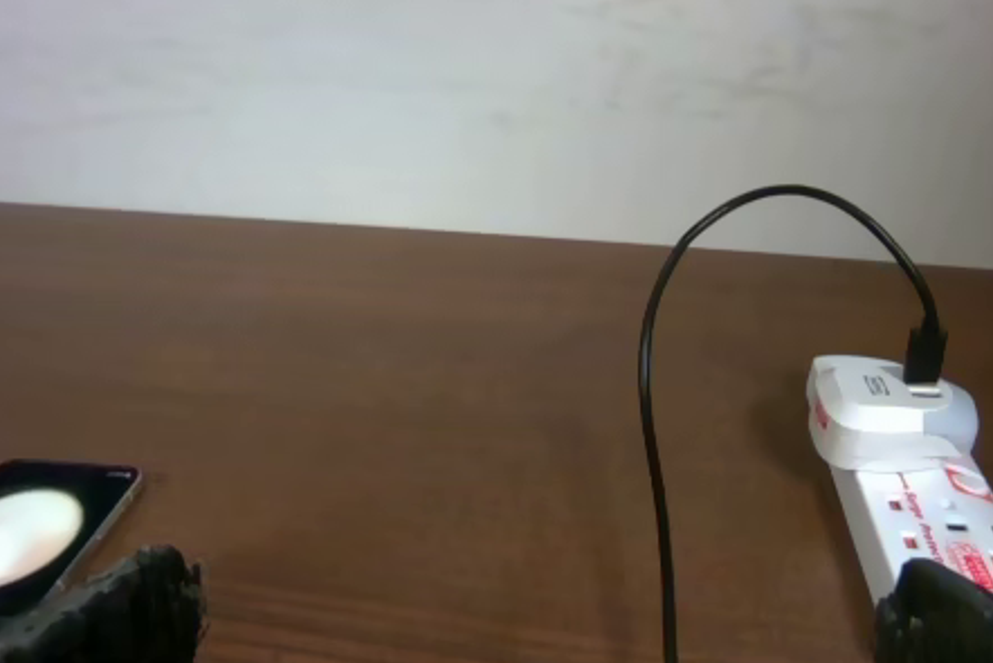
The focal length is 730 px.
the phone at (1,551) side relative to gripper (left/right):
Left
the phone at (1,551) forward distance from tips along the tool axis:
16.3 centimeters
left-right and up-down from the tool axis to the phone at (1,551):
Left by 23.0 centimeters and down by 14.3 centimeters
